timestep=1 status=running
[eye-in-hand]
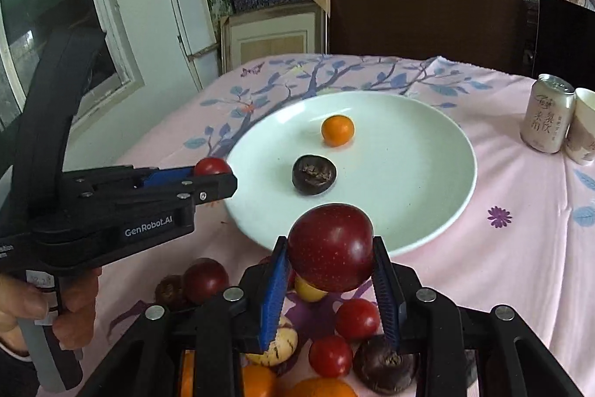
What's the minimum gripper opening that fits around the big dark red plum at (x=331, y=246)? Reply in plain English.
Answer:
3.6 centimetres wide.
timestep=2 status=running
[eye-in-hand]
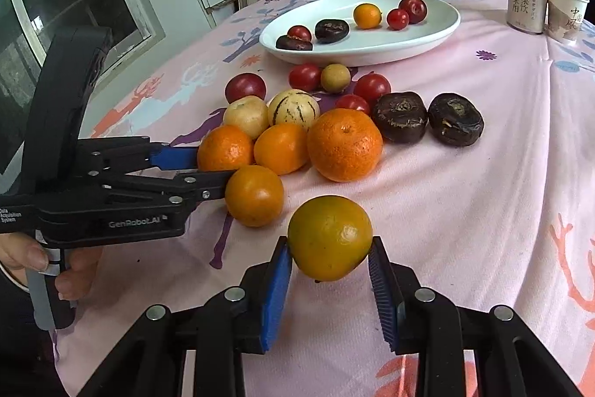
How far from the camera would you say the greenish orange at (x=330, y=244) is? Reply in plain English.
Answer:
Maybe 10.4 centimetres.
